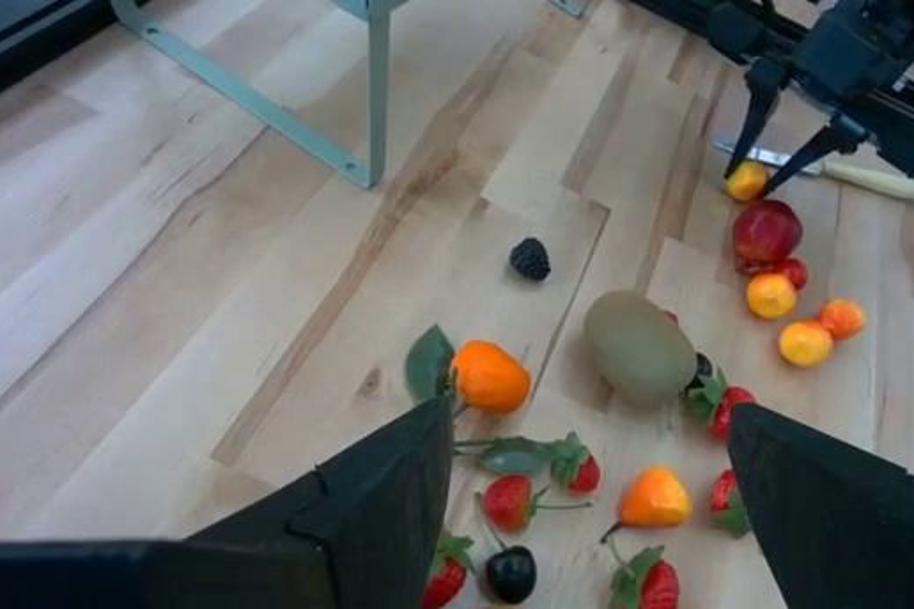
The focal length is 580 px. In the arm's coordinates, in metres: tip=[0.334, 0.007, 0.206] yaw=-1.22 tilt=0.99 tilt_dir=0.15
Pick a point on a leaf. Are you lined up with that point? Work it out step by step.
Leaf: at (433, 351)
Spot straight below the gripper: (448, 593)
Gap right in the image ≈ -0.019 m
Gap up in the image ≈ 0.125 m
Image right, in the arm's axes = (cos(yaw), sin(yaw)) = (cos(-1.22), sin(-1.22)) = (0.344, -0.939)
Image up, in the arm's axes = (-sin(yaw), cos(yaw)) = (0.939, 0.344)
Move = gap right × image right + gap up × image up = -0.019 × (0.344, -0.939) + 0.125 × (0.939, 0.344) = (0.111, 0.061) m
Goal = tip + move = (0.334, 0.007) + (0.111, 0.061) = (0.445, 0.068) m
Length of the move = √(0.111² + 0.061²) = 0.127 m
Lined up (within 0.02 m)? 0.127 ≥ 0.02, so no
